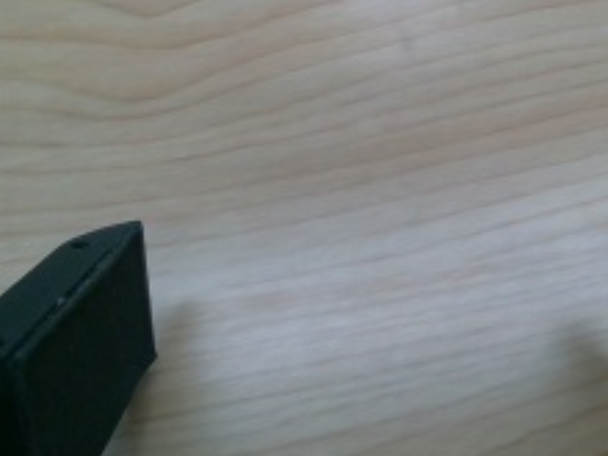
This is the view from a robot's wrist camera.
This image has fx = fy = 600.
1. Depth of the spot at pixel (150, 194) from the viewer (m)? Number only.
0.121
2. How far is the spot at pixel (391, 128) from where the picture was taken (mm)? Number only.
125
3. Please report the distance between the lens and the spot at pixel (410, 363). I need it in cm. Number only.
10.4
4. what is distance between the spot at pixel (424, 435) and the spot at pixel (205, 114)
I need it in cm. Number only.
7.7
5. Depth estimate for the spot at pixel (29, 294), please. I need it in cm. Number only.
7.2
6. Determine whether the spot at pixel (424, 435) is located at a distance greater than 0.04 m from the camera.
yes
